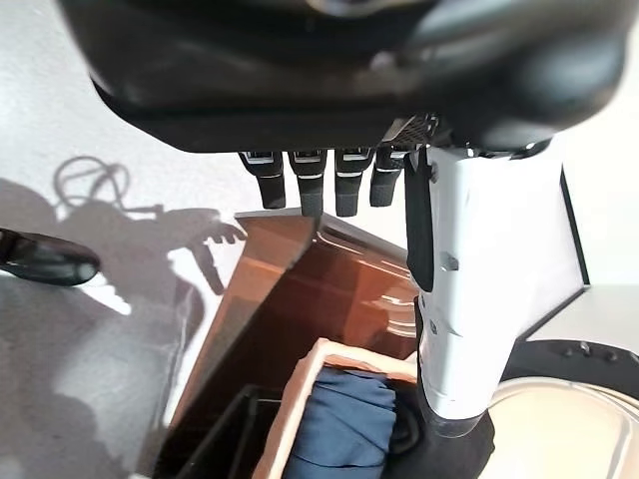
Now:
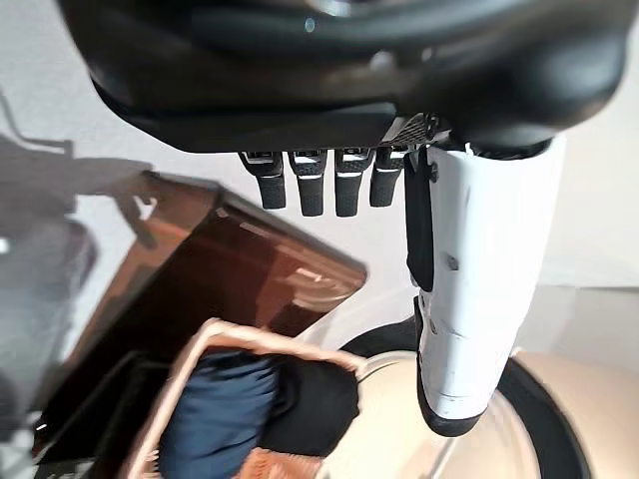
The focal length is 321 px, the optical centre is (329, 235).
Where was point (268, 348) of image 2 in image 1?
[380, 370]
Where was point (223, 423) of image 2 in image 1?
[345, 453]
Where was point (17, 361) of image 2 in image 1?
[146, 399]
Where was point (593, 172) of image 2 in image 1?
out of view
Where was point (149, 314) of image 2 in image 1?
[256, 345]
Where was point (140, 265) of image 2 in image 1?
[238, 301]
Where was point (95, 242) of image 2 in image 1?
[199, 284]
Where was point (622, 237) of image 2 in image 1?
out of view
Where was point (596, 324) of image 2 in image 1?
out of view
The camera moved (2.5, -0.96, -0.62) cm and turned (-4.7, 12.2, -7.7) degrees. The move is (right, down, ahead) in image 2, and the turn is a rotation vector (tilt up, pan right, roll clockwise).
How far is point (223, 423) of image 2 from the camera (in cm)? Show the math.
Match in image 1: (345, 453)
Lens distortion: small
Without the rotation = (345, 453) rotated by (4.7, -12.2, 7.7) degrees = (250, 416)
Shift in x = 250 − 223 = 27 px
Pixels from centre = 250 − 329 = -79 px
Depth = (focal length × move right − pixels from centre × move ahead) ÷ shift = (321 × 2.5 − (-79) × (-0.62)) ÷ 27 = (802.5 − 48.98) ÷ 27 = 753.52 ÷ 27 = 27.9 cm
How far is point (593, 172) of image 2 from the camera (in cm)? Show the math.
Match in image 1: out of view, so can't triangulate
Depth ≈ 103.0 cm
